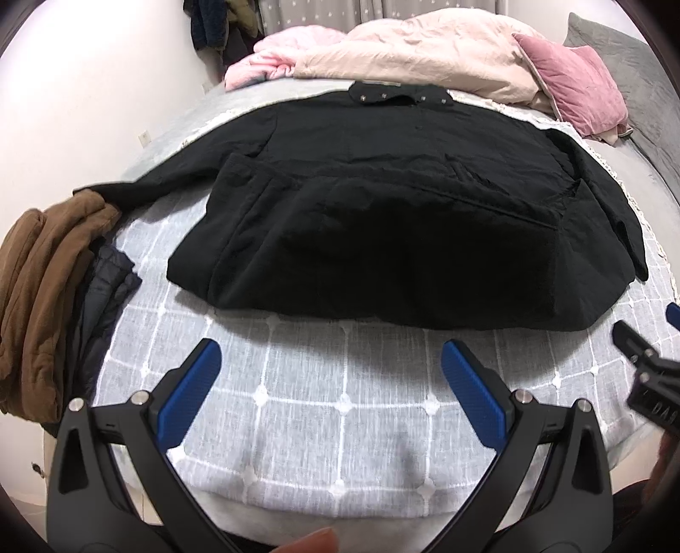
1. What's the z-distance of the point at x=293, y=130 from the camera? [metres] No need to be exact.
The depth is 0.41 m.
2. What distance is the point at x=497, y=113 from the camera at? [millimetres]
It's roughly 442 mm from the lens.
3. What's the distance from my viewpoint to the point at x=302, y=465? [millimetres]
It's roughly 166 mm from the lens.
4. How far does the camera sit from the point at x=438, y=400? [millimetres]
Estimated at 185 mm.
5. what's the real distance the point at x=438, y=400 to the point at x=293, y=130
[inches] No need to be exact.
Just about 18 in.
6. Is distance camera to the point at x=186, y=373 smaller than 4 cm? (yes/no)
no
